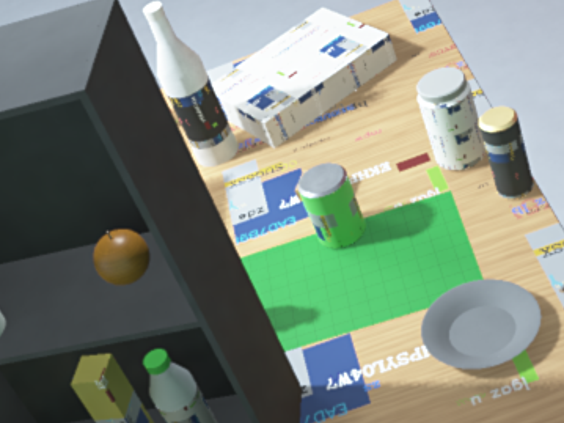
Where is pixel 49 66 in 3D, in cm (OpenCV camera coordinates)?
(-21.6, -13.4, 103.0)

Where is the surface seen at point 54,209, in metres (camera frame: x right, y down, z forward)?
(-0.265, -0.002, 1.288)

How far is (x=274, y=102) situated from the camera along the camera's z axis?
1.897 metres

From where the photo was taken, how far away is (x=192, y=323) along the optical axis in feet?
3.809

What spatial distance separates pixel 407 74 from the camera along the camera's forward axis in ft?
6.344

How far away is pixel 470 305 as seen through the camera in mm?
1474

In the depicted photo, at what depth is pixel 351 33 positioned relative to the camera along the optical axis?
198.5 centimetres

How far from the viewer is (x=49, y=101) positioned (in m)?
0.985

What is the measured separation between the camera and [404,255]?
1595 mm

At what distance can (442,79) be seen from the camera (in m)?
1.636

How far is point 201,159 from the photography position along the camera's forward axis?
191.4 cm
